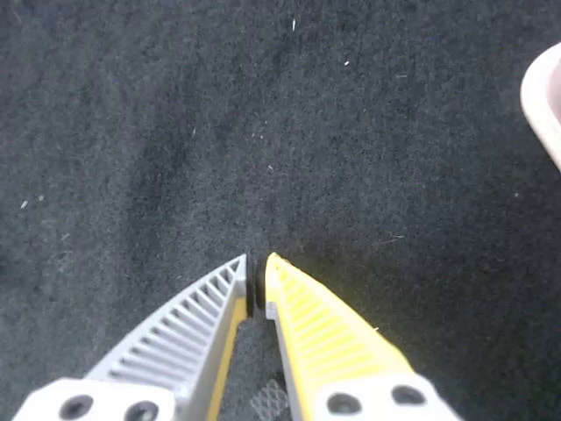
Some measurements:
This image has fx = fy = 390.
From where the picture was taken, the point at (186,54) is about 0.175 meters away.
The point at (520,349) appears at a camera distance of 0.143 meters.
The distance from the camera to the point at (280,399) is 0.152 meters.
